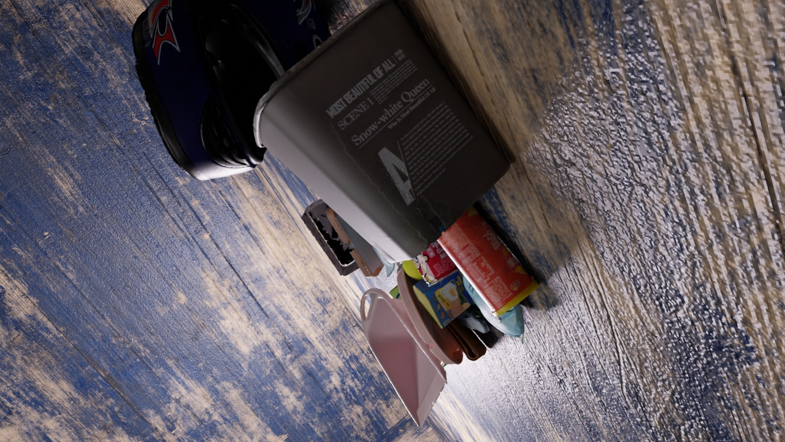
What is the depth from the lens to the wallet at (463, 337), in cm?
111.2
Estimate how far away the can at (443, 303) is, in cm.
100.3
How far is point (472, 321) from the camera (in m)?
1.04
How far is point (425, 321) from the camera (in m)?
1.34
